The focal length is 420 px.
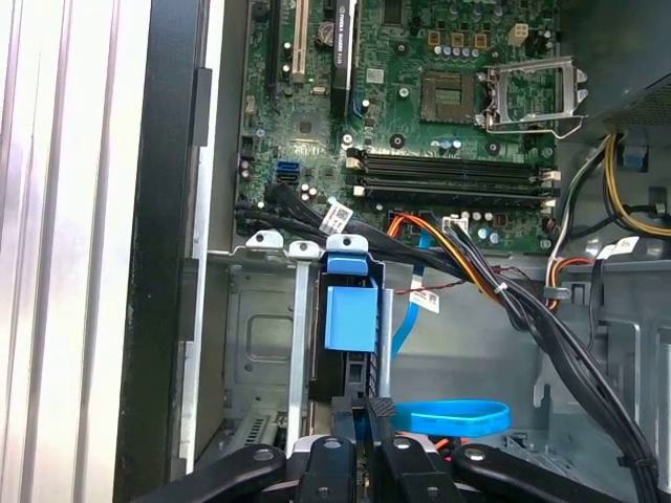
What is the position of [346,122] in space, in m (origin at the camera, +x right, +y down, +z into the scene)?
(0.010, -0.104, 0.320)

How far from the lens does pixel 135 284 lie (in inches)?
6.02

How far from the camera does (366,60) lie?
0.32 metres

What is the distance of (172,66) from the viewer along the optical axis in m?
0.16

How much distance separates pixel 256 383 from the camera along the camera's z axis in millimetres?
319

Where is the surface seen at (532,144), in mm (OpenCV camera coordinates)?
(152, -87, 316)

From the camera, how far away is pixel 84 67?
336mm

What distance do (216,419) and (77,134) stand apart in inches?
9.87

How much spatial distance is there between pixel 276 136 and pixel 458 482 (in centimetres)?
26.9

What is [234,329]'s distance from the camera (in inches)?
12.64

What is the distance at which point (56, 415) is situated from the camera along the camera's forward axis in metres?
0.32

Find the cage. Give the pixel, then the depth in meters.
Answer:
(262,334), 0.322 meters

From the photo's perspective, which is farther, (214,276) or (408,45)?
(408,45)

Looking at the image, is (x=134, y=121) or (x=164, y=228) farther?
(x=134, y=121)

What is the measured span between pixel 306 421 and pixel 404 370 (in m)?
0.17

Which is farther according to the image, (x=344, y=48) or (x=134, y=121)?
(x=134, y=121)

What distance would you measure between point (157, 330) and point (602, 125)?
0.32m

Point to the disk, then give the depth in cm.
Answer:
(348,315), 17.0 cm

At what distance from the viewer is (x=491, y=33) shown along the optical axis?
0.33 meters
